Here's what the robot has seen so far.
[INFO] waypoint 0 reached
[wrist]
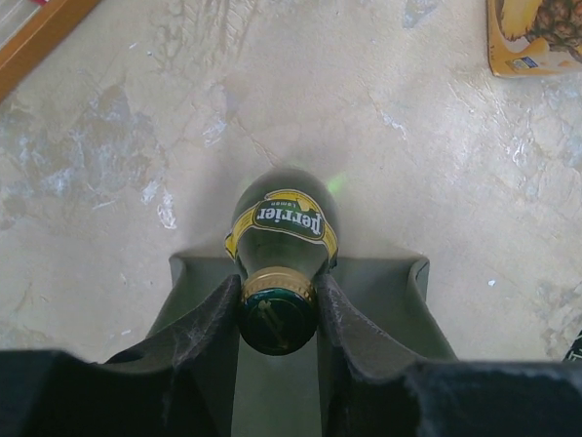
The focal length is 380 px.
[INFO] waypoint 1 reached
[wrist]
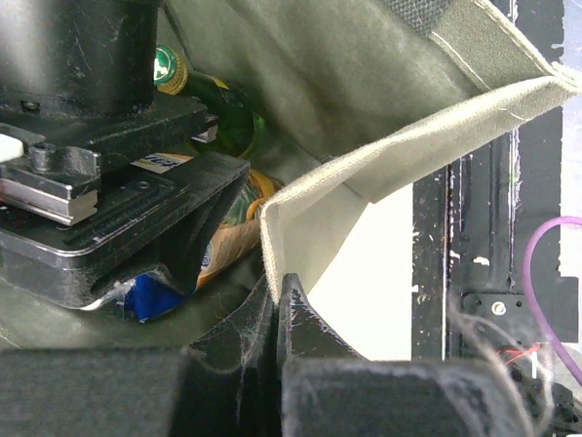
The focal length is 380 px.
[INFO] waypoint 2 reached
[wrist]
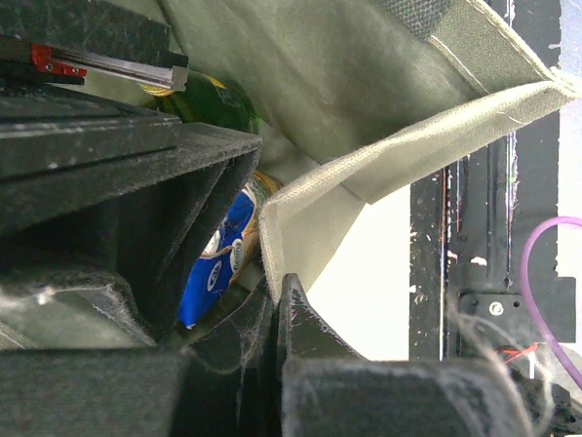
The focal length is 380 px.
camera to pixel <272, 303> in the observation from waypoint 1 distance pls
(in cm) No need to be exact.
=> 11cm
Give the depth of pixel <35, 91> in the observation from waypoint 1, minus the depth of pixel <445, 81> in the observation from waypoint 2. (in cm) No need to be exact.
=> -4cm
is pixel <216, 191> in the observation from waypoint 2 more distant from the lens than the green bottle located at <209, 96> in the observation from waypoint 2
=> No
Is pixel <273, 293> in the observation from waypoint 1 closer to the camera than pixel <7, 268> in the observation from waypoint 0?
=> Yes
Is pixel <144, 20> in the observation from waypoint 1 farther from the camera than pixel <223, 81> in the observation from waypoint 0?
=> No
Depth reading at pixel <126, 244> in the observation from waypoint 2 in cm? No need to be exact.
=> 9cm
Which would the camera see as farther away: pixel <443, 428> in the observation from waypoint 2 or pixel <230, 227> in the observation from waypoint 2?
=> Pixel <230, 227> in the observation from waypoint 2
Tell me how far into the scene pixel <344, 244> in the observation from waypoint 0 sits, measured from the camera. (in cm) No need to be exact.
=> 31cm
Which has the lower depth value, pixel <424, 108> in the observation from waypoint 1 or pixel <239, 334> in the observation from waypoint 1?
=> Pixel <239, 334> in the observation from waypoint 1
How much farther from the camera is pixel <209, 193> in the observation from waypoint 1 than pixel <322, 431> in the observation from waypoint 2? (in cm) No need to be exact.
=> 11cm
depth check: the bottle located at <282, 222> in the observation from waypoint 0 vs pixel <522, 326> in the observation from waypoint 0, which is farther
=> Pixel <522, 326> in the observation from waypoint 0
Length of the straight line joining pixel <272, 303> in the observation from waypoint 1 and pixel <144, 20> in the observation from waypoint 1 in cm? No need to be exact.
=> 9cm
